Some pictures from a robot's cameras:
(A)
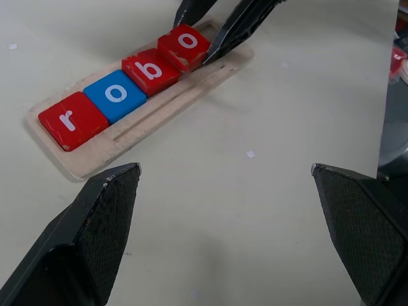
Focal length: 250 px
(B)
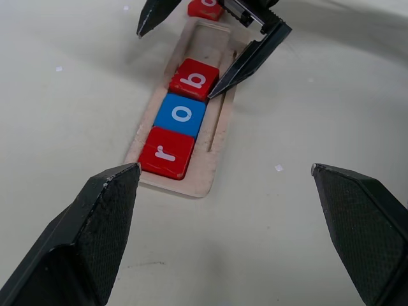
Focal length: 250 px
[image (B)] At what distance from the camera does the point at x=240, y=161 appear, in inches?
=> 6.9 in
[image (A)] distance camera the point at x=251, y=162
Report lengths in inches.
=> 6.9 in
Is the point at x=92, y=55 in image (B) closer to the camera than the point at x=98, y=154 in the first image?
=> nope
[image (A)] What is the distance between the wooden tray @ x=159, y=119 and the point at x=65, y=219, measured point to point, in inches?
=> 4.7 in
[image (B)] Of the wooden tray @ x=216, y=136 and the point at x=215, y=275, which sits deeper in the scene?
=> the wooden tray @ x=216, y=136
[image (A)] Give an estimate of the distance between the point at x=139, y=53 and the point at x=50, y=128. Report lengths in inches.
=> 3.2 in
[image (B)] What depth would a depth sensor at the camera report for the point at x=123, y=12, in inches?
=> 9.3 in
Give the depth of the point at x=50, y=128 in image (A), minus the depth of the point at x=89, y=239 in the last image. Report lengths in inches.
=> 3.7 in
